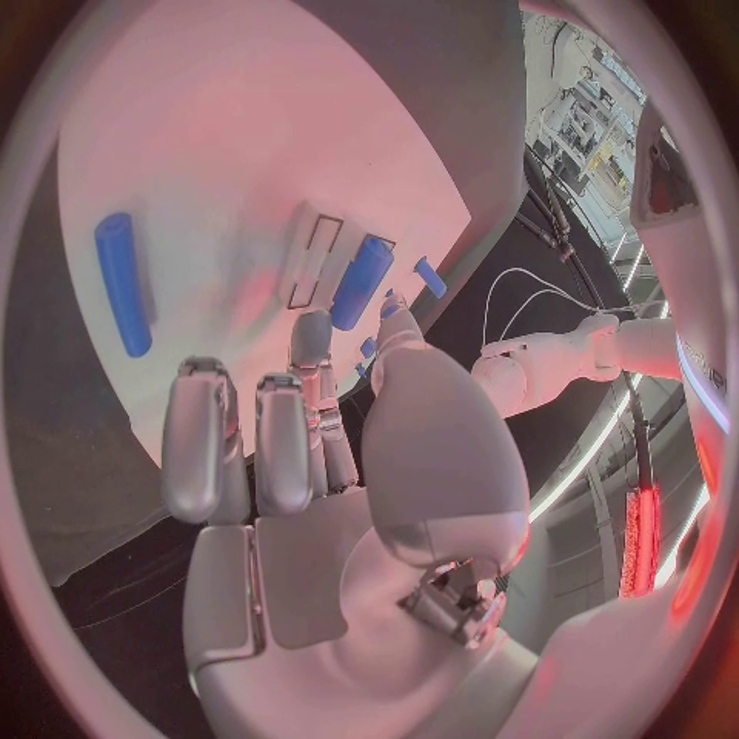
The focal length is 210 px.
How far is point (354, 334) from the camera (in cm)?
26.3
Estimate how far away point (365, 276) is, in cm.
13.6
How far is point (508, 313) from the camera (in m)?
0.577
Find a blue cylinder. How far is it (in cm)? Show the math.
Position in the image: (361, 280)
Endpoints: (345, 275), (373, 291)
Span in the image = sqrt((373 - 345)^2 + (291 - 275)^2) = 32 px
True span ≈ 2.2 cm
Depth = focal length * true span / span in the image = 210 * 2.2 / 32 = 14.4 cm
